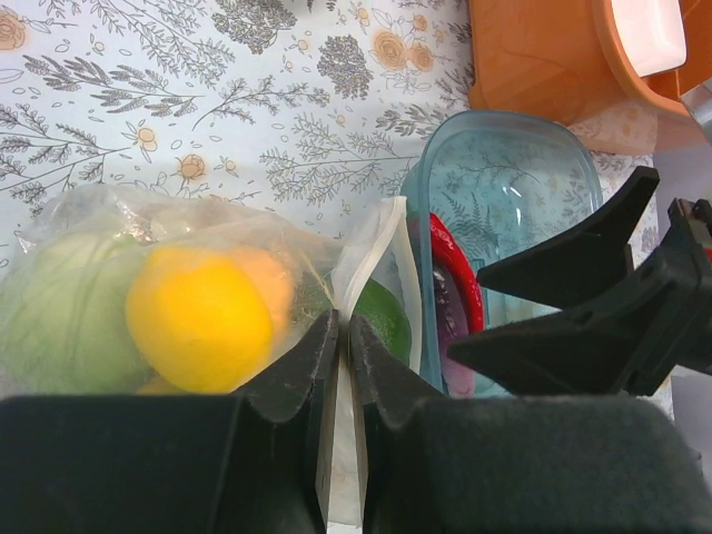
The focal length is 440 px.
How far is pixel [621, 127] located from pixel [452, 381], in cm?
32.0

I'd like to know which is nearer the camera: pixel [656, 105] or pixel [621, 127].
pixel [656, 105]

Report the point-to-point distance between pixel [611, 79] and pixel [226, 215]. (Unit: cm)
33.3

Compared with pixel [698, 186], is pixel [452, 381] closer to the camera?
Yes.

i need the depth for pixel [611, 79]
(Unit: cm)
35.5

Estimate, in the real 3D scene, the distance from pixel [656, 105] to pixel [698, 186]. (Unit: cm)
42.2

So how far away from us is pixel [226, 215] in this picture, in cm?
34.2

what is distance of pixel [36, 40] to the camera
(Unit: cm)
29.0

